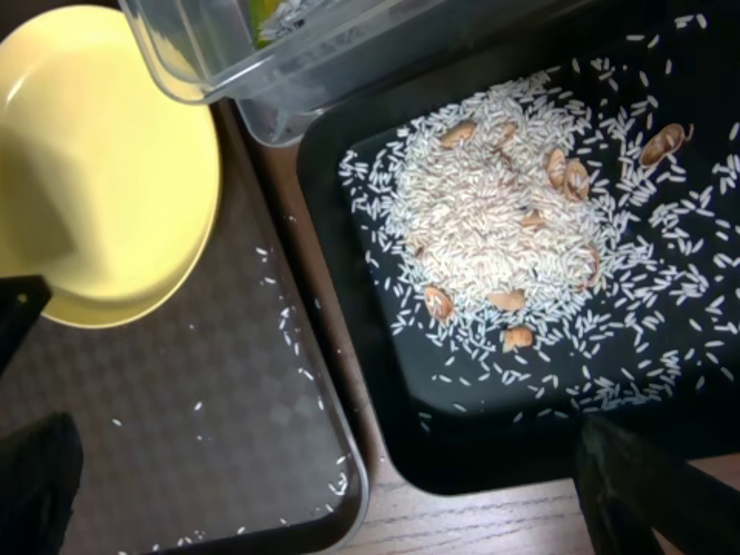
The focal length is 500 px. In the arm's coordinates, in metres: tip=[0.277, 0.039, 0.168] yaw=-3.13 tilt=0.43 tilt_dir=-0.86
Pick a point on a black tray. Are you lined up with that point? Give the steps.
Black tray: pixel (481, 452)
Where the gripper would land: (419, 310)
Error right in the picture ≈ 0.035 m
Error up in the picture ≈ -0.071 m
Picture right, in the arm's axes = (cos(yaw), sin(yaw)) = (cos(-3.13), sin(-3.13)) = (-1.000, -0.012)
Picture up, in the arm's axes = (-sin(yaw), cos(yaw)) = (0.012, -1.000)
Move = error right × picture right + error up × picture up = 0.035 × (-1.000, -0.012) + (-0.071) × (0.012, -1.000) = (-0.036, 0.071) m
Target = tip + move = (0.277, 0.039) + (-0.036, 0.071) = (0.241, 0.110) m
Length of the move = √((-0.036)² + 0.071²) = 0.080 m
Lined up (within 0.02 m)? 0.080 ≥ 0.02, so no
